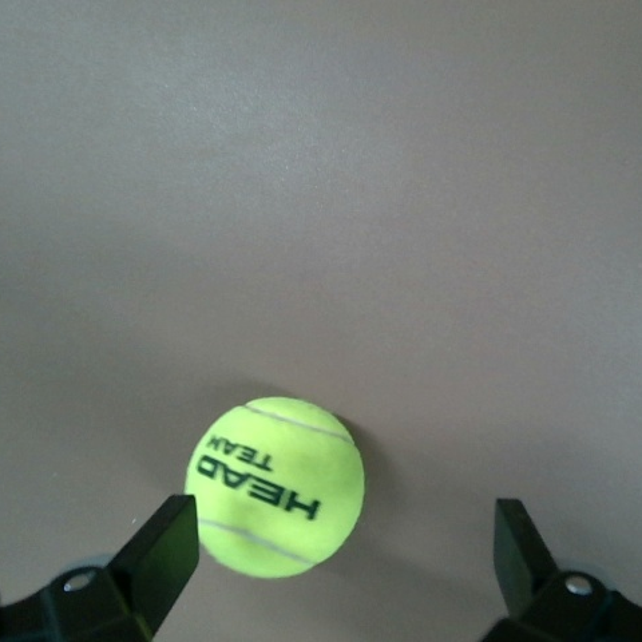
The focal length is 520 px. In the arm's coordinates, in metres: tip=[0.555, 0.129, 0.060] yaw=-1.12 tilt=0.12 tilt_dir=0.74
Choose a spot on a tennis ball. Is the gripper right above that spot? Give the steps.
Tennis ball: pixel (276, 468)
Where the gripper would land: (360, 470)
Offset right in the picture ~ -0.030 m
Offset up in the picture ~ 0.008 m
Picture right, in the arm's axes = (cos(yaw), sin(yaw)) = (cos(-1.12), sin(-1.12)) = (0.436, -0.900)
Picture up, in the arm's axes = (-sin(yaw), cos(yaw)) = (0.900, 0.436)
Move = offset right * picture right + offset up * picture up = -0.030 * (0.436, -0.900) + 0.008 * (0.900, 0.436) = (-0.006, 0.030) m
Target = tip + move = (0.555, 0.129) + (-0.006, 0.030) = (0.549, 0.159) m
Length of the move = sqrt((-0.006)**2 + 0.030**2) = 0.031 m
Lined up (within 0.02 m)? 0.031 >= 0.02, so no
